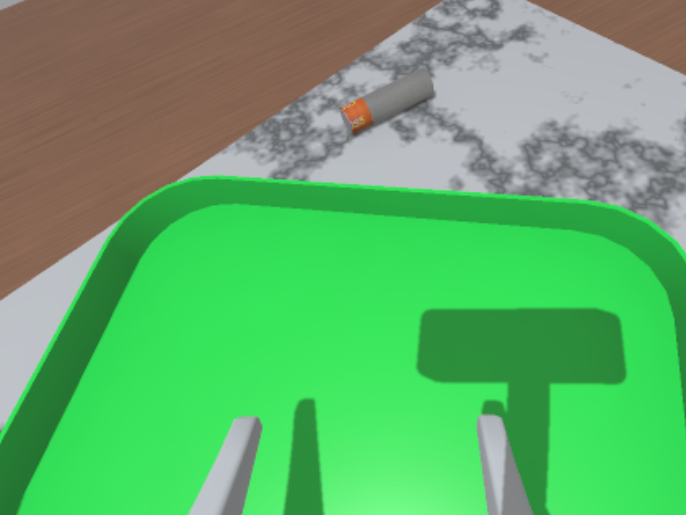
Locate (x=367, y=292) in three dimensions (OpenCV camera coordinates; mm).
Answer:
(12, 16, 173)

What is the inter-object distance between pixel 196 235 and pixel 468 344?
141 millimetres

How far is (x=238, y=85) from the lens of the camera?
27.2cm

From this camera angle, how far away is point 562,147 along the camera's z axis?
19.2 cm

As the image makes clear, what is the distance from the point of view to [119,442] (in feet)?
0.543

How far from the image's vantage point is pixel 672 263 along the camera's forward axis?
134 millimetres

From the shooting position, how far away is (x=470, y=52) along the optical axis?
24.1 centimetres

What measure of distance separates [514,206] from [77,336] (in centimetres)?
18.9

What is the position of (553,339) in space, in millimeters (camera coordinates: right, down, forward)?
(82, 32, 142)

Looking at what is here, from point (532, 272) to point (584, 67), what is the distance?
0.135 m

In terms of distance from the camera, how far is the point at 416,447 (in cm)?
13.6

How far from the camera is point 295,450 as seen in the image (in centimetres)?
14.6

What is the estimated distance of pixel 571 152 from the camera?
0.189m

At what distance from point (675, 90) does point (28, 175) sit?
358 mm
